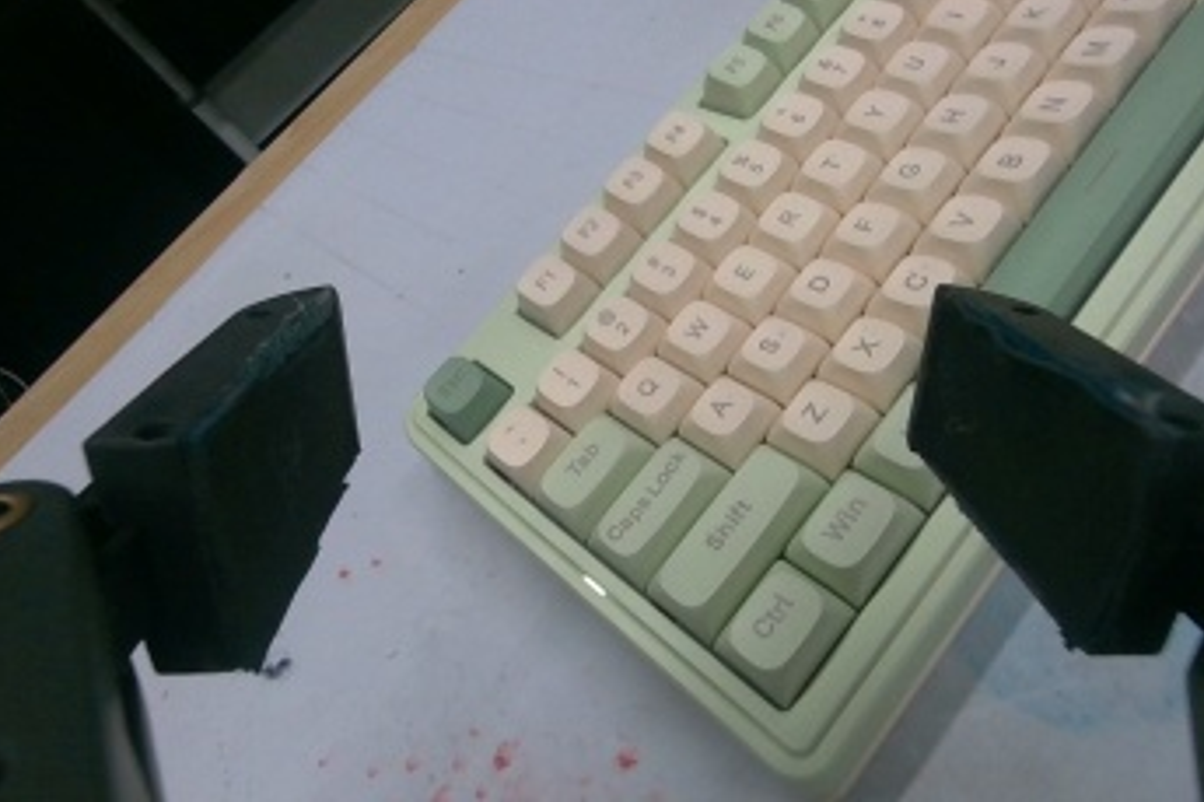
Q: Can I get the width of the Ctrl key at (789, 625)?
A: 1.7 cm
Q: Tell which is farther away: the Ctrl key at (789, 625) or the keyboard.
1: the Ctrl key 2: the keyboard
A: 2: the keyboard
